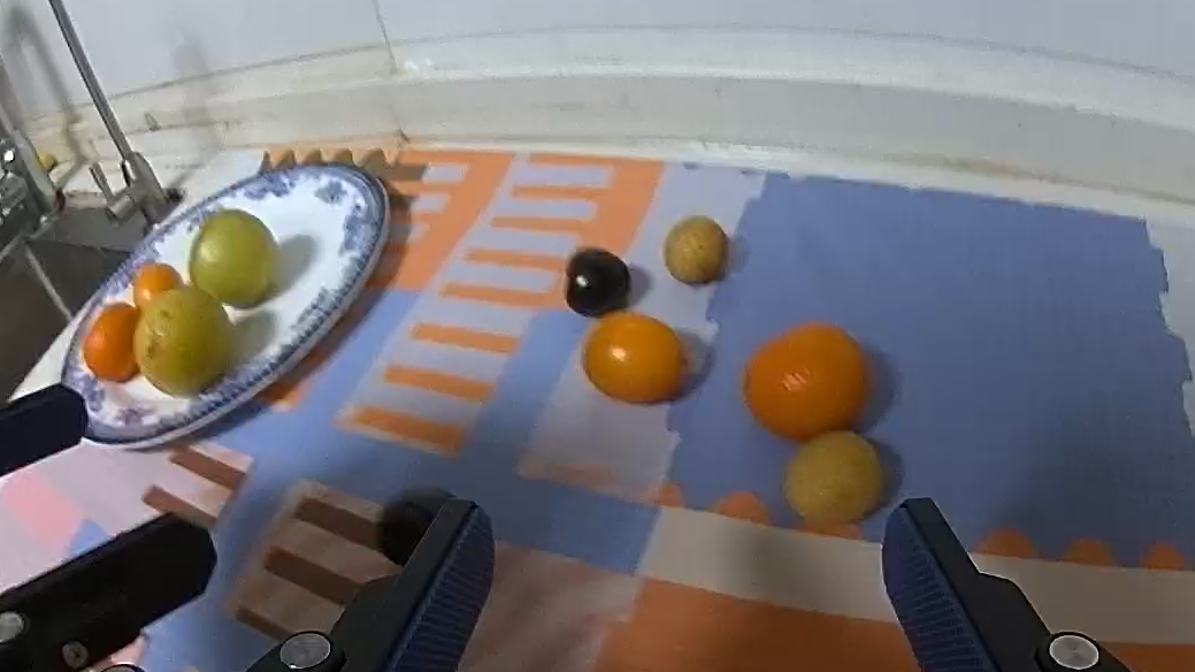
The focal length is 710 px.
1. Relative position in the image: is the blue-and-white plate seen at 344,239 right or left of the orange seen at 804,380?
left
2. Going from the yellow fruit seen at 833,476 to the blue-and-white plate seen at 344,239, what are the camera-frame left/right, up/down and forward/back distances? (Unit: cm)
21.9 centimeters to the left, 8.5 centimeters up, 14.1 centimeters forward
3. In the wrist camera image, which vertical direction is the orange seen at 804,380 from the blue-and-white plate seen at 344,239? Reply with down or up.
down
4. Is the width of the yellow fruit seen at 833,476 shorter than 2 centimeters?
nope
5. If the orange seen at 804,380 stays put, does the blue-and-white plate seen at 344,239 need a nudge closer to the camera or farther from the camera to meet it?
closer
